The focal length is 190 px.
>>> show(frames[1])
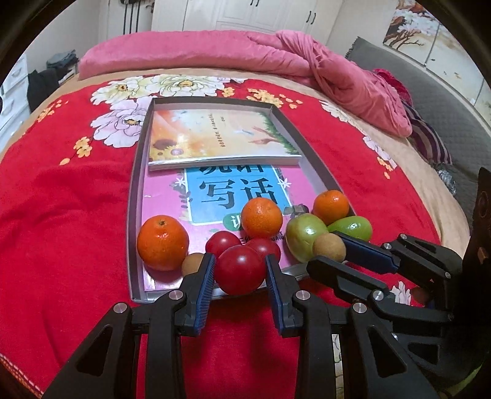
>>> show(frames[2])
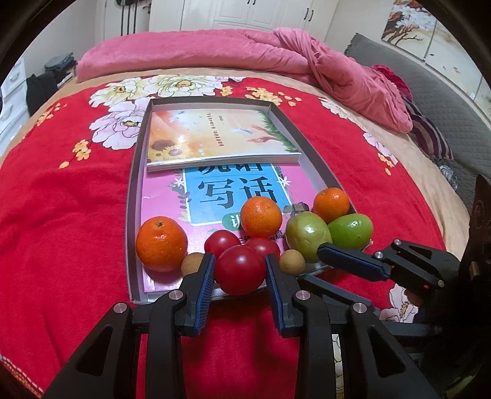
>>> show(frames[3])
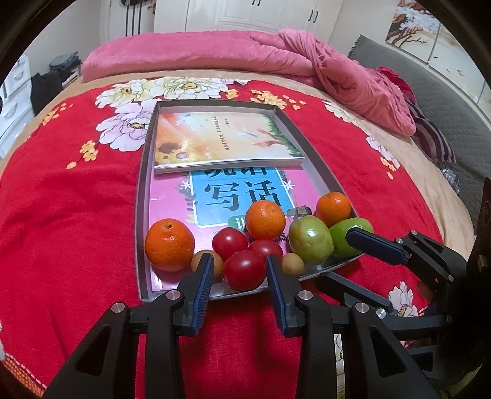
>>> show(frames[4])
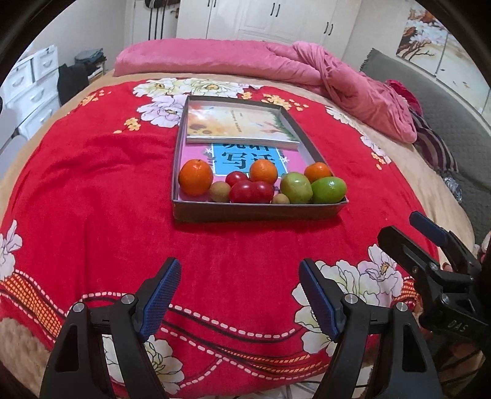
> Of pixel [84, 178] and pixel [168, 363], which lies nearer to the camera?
pixel [168, 363]
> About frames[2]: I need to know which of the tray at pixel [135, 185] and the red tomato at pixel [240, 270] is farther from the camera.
the tray
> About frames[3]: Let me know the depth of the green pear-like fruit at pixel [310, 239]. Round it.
6 inches
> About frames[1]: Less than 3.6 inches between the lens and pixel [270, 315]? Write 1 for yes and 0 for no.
0
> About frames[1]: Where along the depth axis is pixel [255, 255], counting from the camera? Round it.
4 inches
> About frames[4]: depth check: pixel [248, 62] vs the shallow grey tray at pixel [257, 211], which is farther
pixel [248, 62]
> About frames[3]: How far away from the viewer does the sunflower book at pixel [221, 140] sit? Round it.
10 inches
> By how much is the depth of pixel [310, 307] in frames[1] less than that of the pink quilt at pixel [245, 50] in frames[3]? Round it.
17 inches
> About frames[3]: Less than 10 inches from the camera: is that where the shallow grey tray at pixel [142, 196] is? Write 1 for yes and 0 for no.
1
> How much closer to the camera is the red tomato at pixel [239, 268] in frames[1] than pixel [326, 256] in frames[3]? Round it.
2 inches
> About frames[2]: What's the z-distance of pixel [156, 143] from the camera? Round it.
8 inches
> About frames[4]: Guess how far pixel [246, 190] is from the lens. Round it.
8 inches
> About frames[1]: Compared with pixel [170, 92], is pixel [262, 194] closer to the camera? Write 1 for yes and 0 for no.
1
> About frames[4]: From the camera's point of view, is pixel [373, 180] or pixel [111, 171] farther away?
pixel [373, 180]
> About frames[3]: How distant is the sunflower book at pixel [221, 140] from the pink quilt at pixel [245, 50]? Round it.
21 inches
